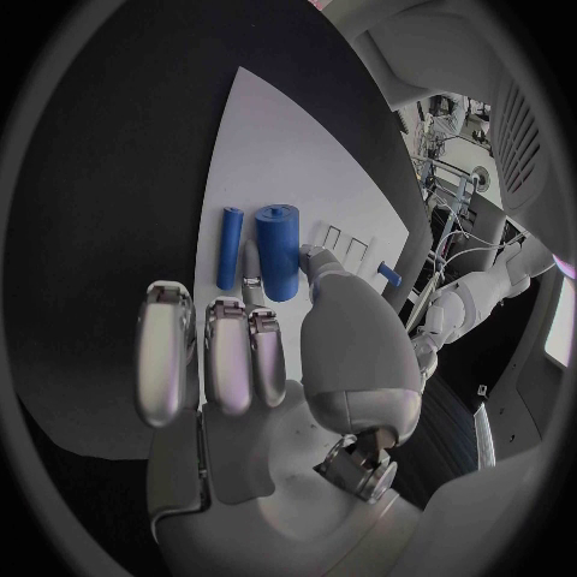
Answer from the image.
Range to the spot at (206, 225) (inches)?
4.2 in

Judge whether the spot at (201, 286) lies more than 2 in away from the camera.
Yes

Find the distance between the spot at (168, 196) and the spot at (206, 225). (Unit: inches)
1.3 in

